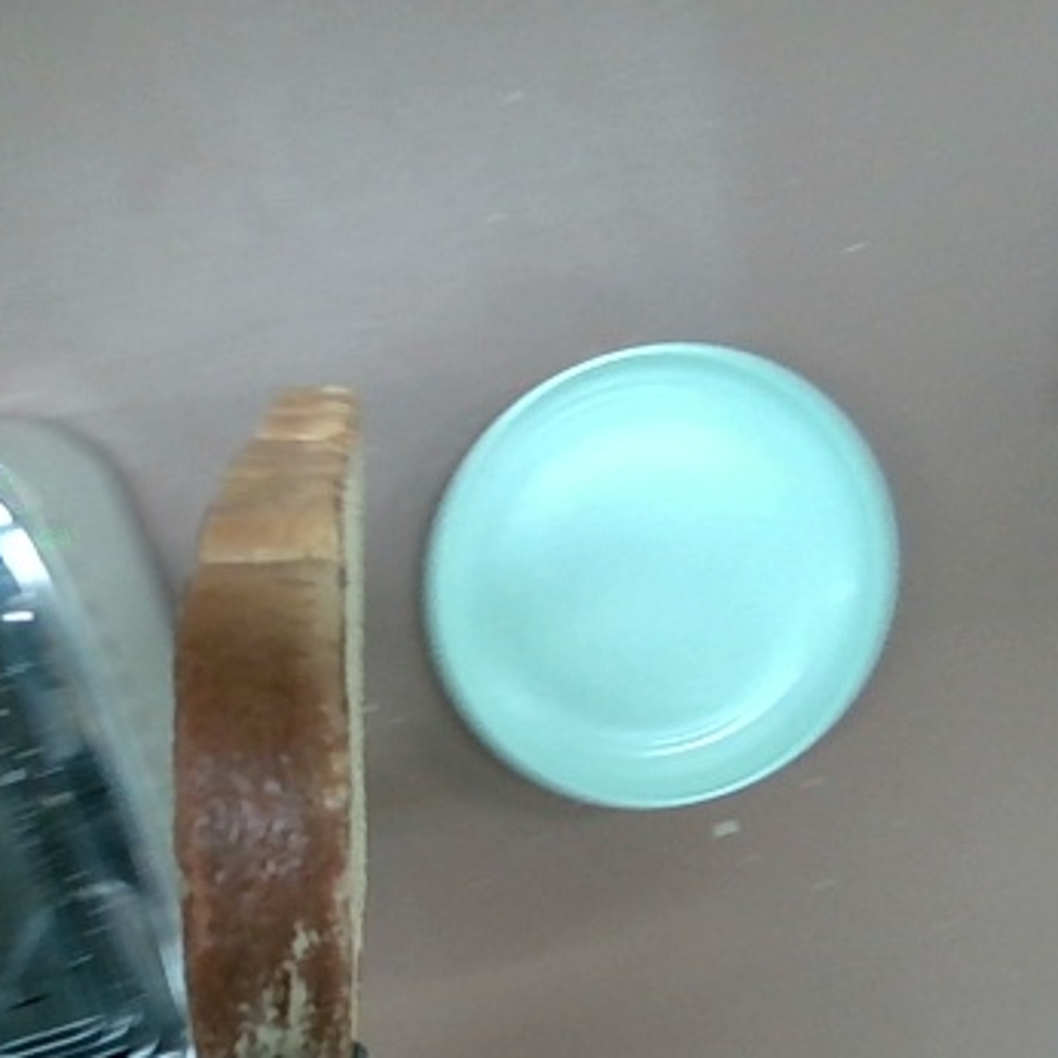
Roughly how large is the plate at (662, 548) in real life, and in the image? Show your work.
Real size: about 20.3 cm
Edge pixels: (426, 576), (894, 576)
Apparent size = 894 - 426 = 468 px
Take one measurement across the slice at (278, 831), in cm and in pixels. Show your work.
Real size: about 1.9 cm
Edge pixels: (175, 831), (362, 831)
Apparent size = 362 - 175 = 187 px
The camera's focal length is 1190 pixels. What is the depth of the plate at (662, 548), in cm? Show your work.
Distance = focal length * real size / apparent size = 1190 * 20.3 / 468 = 51.6 cm
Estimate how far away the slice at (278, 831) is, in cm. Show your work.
Distance = focal length * real size / apparent size = 1190 * 1.9 / 187 = 12.1 cm
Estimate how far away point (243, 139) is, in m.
0.484
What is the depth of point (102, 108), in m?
0.480
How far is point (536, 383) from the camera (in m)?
0.508
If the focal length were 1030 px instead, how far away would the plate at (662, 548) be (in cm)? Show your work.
Distance = focal length * real size / apparent size = 1030 * 20.3 / 468 = 44.7 cm
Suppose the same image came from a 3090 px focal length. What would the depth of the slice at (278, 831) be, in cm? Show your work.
Distance = focal length * real size / apparent size = 3090 * 1.9 / 187 = 31.4 cm
